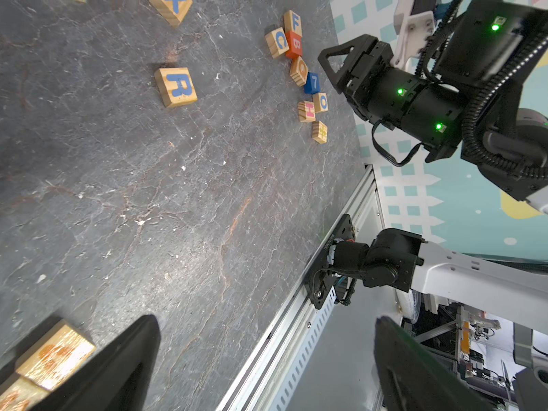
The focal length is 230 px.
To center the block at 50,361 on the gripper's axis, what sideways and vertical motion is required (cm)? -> left: 14.2 cm, down: 7.1 cm
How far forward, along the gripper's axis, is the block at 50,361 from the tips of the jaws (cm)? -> 2.8 cm
